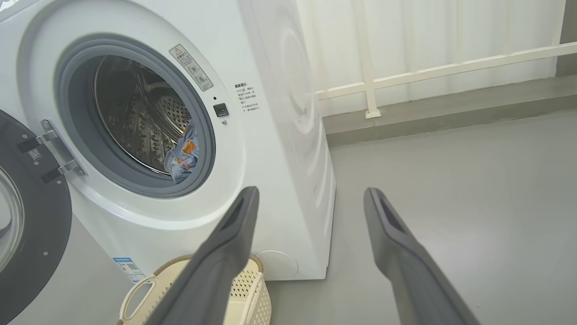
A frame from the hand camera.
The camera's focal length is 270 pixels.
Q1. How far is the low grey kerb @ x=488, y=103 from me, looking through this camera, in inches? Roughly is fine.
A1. 45 in

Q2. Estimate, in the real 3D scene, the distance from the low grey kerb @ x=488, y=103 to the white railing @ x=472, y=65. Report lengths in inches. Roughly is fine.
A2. 8 in

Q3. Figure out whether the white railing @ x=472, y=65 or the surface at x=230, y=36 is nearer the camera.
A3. The surface at x=230, y=36

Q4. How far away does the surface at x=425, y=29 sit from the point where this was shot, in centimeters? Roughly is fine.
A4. 120 cm

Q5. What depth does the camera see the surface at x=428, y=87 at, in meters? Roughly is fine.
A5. 1.36 m

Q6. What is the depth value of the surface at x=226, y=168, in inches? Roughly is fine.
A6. 22 in

